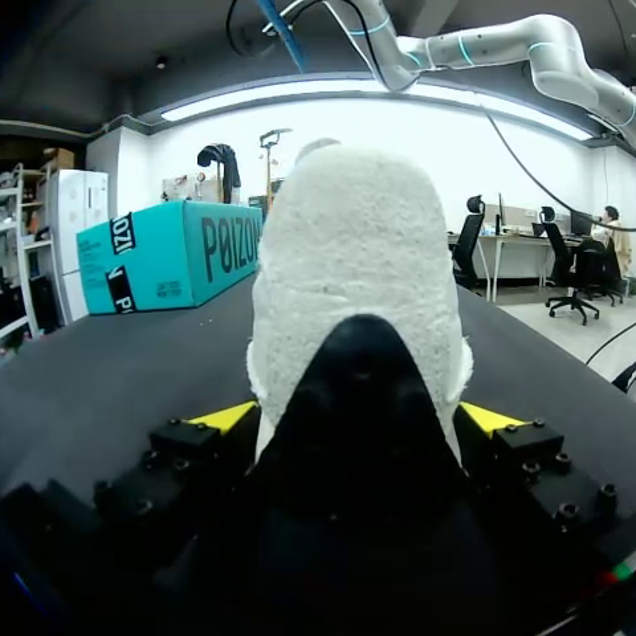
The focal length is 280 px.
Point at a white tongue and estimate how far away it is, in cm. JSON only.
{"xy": [354, 239], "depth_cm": 6.8}
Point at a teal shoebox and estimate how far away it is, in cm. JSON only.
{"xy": [171, 255], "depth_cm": 33.1}
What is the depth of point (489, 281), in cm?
289.9
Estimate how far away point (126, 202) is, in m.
2.481
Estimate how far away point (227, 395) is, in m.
0.162
